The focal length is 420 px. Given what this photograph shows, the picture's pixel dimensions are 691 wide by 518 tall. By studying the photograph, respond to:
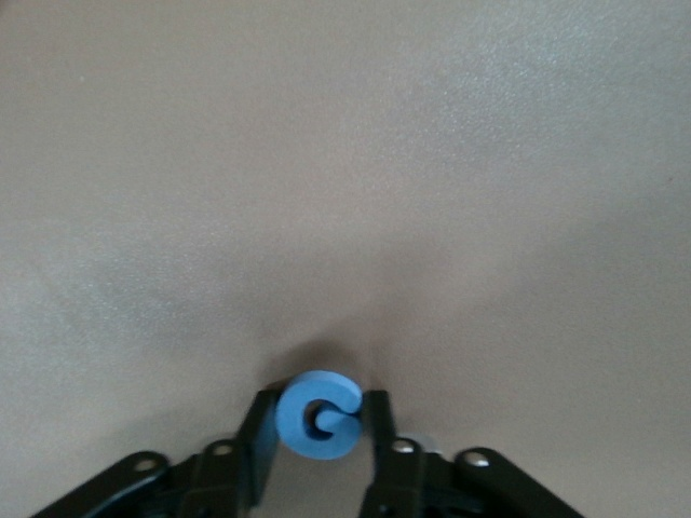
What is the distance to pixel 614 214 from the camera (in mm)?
141

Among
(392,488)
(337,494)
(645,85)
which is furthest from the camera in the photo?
(337,494)

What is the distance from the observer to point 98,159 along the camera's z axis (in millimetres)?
148

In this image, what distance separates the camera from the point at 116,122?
0.479 feet

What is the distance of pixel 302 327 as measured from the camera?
15.3cm

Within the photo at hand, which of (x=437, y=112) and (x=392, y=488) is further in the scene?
(x=437, y=112)

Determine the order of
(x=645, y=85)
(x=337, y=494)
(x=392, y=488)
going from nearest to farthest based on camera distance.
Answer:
(x=392, y=488), (x=645, y=85), (x=337, y=494)

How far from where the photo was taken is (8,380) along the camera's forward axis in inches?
6.39

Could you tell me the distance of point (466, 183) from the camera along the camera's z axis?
14.3 centimetres

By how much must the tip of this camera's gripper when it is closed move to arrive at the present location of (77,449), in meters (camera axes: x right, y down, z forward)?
(-0.097, 0.016, 0.001)

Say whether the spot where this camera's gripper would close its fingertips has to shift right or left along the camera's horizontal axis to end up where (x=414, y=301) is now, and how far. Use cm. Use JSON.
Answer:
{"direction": "right", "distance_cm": 3.4}

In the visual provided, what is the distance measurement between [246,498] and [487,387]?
90 millimetres

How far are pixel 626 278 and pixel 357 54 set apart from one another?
0.395 ft

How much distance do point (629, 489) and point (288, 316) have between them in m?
0.14

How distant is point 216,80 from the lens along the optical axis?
142mm

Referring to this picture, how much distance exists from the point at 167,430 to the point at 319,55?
15.0 cm

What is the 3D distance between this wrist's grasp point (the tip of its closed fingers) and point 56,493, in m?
0.11

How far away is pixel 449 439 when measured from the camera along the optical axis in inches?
6.14

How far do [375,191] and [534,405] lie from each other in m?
0.10

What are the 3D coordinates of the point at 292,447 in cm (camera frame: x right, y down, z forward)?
(-2.0, 6.5, 14.5)

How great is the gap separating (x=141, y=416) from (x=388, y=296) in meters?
0.11

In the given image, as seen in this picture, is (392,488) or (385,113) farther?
(385,113)

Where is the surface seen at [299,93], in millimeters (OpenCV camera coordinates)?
(-16, -57, 141)

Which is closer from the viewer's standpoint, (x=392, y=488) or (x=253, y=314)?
(x=392, y=488)

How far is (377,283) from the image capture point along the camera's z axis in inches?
5.87

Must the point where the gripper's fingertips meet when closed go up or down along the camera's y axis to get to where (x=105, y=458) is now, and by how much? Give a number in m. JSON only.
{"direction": "down", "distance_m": 0.019}

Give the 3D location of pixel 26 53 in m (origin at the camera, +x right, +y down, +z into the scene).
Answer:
(-0.112, -0.072, 0.144)
